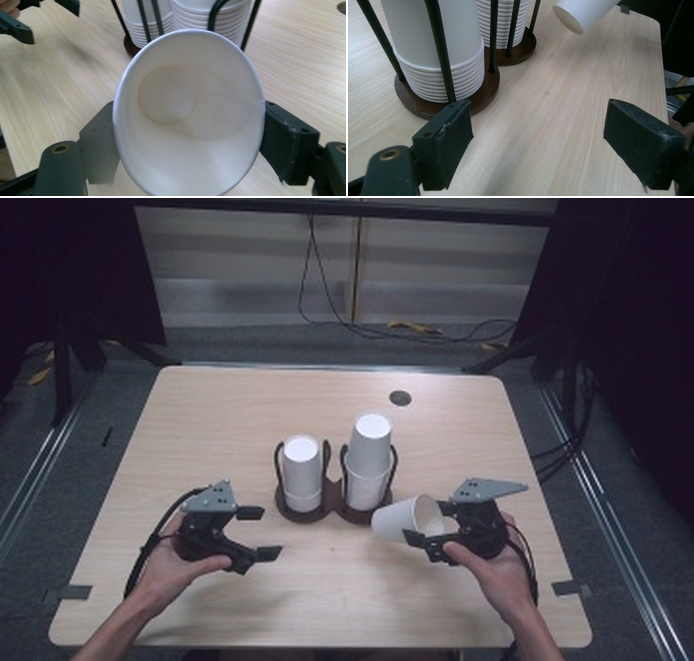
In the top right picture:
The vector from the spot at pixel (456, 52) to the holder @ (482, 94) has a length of 6.0 cm.
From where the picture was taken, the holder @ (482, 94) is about 18.5 cm away.
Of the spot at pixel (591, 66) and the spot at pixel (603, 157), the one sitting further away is the spot at pixel (591, 66).
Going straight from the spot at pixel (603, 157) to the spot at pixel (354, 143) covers 22.1 cm.
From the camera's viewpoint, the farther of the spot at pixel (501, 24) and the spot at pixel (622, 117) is the spot at pixel (501, 24).
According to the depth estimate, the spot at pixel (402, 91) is 17.1 cm from the camera.
